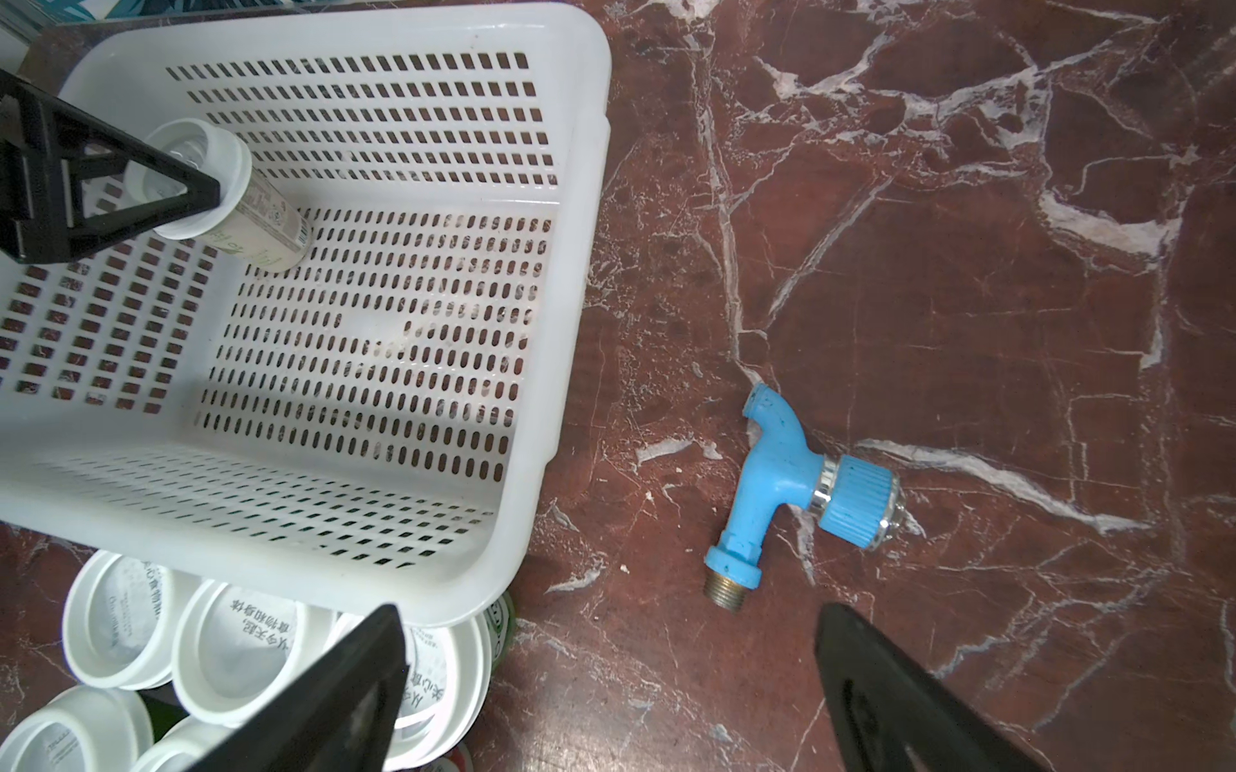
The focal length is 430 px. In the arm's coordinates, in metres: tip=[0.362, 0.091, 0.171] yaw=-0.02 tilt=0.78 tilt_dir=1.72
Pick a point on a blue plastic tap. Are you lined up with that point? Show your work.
Blue plastic tap: pixel (788, 481)
Where the gripper would land if lowered straight down: (653, 565)
Offset right in the image ≈ 0.070 m
Offset up in the image ≈ 0.040 m
Image right, in the arm's axes = (cos(yaw), sin(yaw)) = (cos(-0.02), sin(-0.02)) = (1.000, -0.020)
Image up, in the arm's axes = (-sin(yaw), cos(yaw)) = (0.020, 1.000)
Move = offset right × image right + offset up × image up = 0.070 × (1.000, -0.020) + 0.040 × (0.020, 1.000) = (0.071, 0.039) m
New position = tip + move = (0.362, 0.091) + (0.071, 0.039) = (0.433, 0.130) m
Length of the move = √(0.071² + 0.039²) = 0.081 m
Lined up (within 0.02 m)? 0.081 ≥ 0.02, so no
